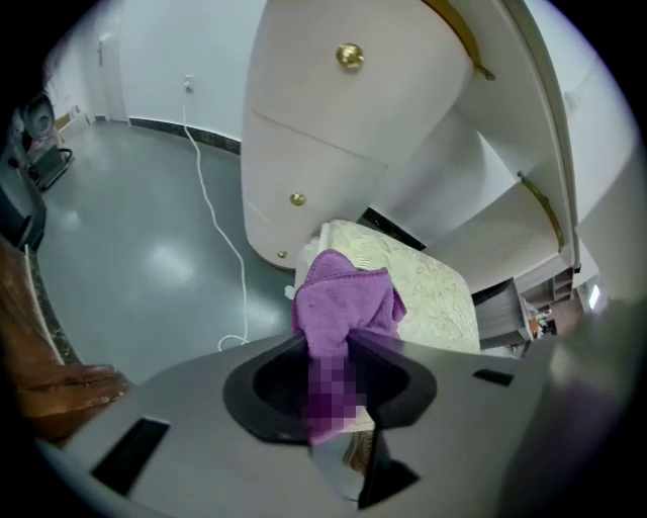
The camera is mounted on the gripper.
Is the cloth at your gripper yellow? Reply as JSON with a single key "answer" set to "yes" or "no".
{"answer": "no"}
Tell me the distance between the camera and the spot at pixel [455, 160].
Approximately 48.9 centimetres.
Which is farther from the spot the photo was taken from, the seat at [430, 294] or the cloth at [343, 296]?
The seat.
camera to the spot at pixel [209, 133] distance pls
Approximately 67.4 centimetres.
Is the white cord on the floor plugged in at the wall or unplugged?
The white cord is plugged into the wall outlet.
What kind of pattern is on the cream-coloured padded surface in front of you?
A swirling, floral-like pattern
